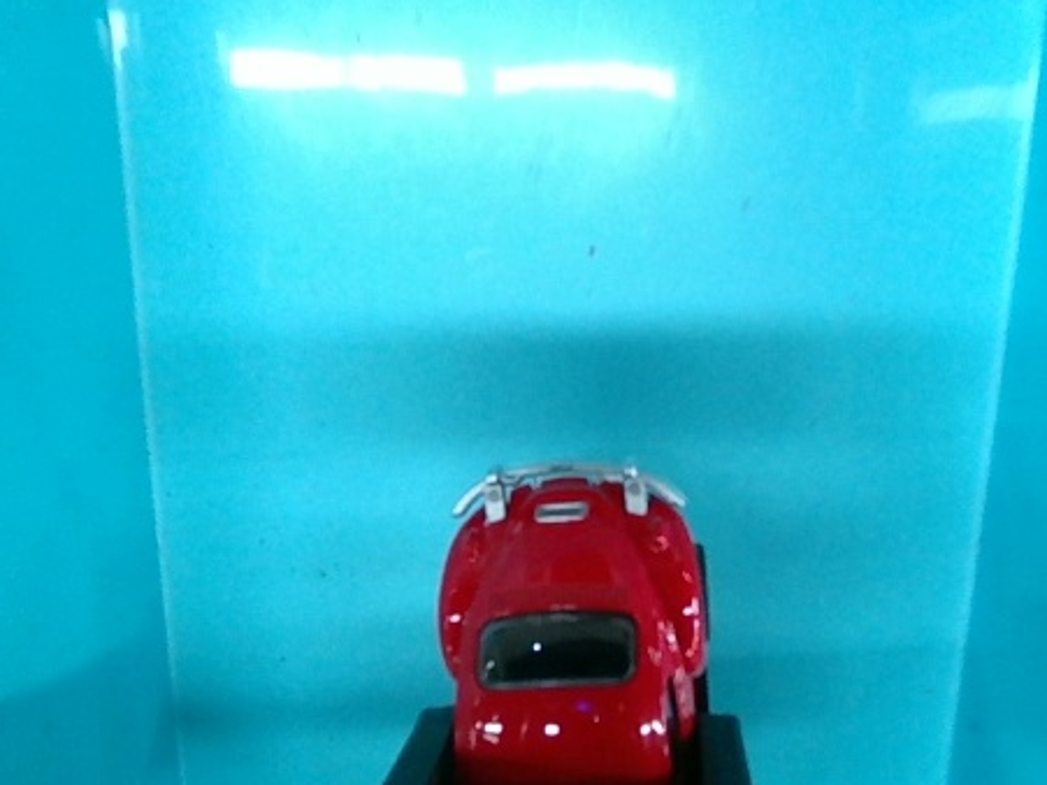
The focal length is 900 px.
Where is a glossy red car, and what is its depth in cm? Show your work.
Location: (572, 672)
Edge pixels: (456, 729), (692, 729)
Size in the image = 692 - 456 = 236 px
True size ~ 3.7 cm
Depth = focal length * true size / size in the image = 900 * 3.7 / 236 = 14.1 cm
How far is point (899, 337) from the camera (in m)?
0.233
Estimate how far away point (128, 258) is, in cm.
20.6
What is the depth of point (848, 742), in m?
0.260
